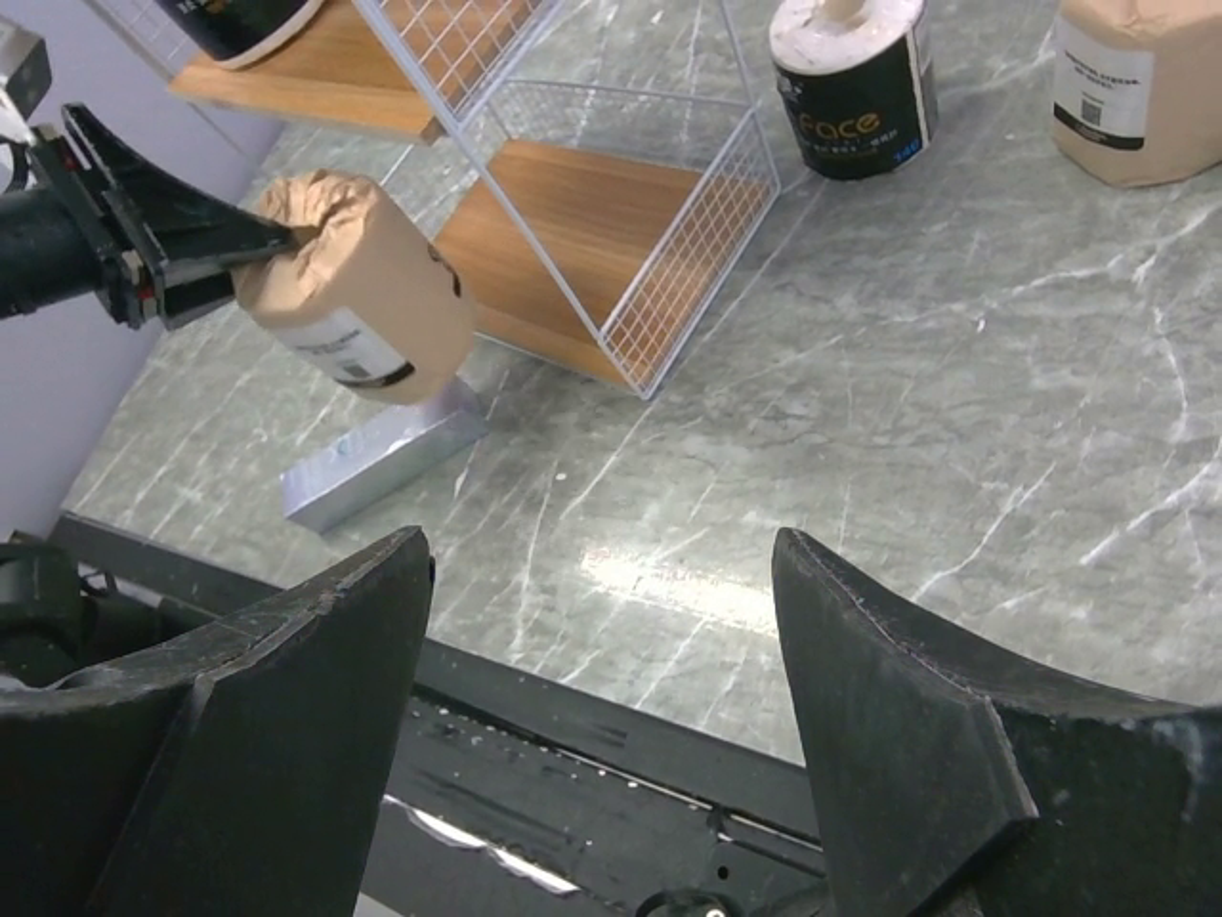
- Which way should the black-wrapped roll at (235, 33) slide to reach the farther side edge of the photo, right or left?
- right
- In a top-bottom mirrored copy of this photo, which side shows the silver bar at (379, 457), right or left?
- left
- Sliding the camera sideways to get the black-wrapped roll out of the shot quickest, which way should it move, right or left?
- right
